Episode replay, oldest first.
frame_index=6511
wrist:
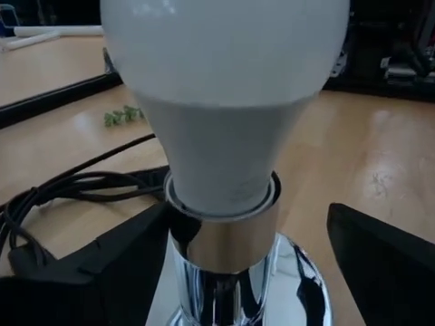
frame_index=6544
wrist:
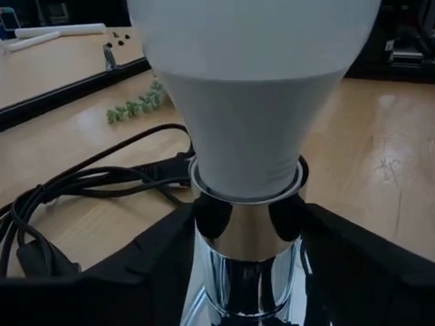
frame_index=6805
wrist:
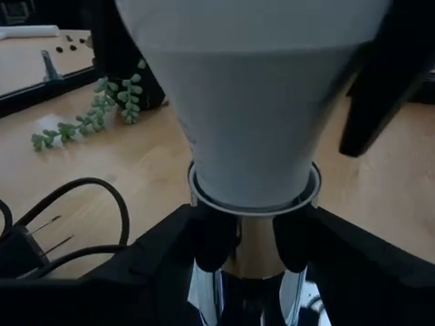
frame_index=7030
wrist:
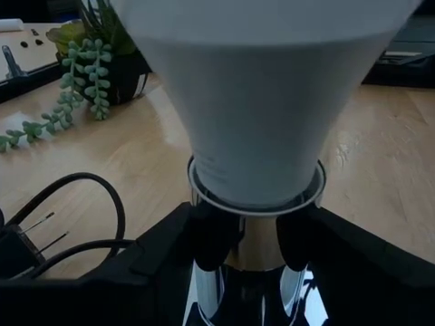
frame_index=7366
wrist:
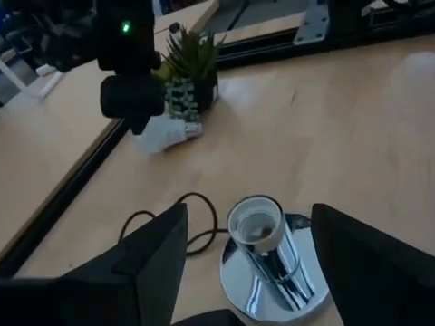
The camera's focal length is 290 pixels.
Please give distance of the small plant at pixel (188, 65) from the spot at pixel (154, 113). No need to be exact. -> About 5 inches.
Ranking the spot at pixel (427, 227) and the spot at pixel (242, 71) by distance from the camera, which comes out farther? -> The spot at pixel (242, 71).
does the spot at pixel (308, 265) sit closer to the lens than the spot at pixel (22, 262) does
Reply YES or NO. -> YES.
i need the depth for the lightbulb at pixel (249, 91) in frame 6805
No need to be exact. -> About 2 inches.
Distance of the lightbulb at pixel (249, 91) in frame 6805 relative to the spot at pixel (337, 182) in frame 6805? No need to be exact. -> About 7 inches.
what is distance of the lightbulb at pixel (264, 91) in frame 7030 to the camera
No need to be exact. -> About 2 inches.
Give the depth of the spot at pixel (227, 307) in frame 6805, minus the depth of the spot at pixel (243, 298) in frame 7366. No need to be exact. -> -5 inches.
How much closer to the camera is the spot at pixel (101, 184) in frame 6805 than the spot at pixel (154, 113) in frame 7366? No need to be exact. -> 4 inches.
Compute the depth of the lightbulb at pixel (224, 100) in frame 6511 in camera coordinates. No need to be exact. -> About 2 inches.
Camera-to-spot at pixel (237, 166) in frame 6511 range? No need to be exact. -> About 3 inches.
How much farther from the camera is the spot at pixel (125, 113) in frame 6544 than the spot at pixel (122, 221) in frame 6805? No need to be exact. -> 6 inches.
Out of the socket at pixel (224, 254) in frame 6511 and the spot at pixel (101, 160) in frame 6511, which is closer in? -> The socket at pixel (224, 254) in frame 6511.
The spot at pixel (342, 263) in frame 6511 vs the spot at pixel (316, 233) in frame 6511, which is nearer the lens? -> The spot at pixel (342, 263) in frame 6511.
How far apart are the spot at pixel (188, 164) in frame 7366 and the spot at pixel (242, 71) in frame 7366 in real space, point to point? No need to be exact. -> About 9 inches.
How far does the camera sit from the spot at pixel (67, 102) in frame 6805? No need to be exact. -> About 16 inches.
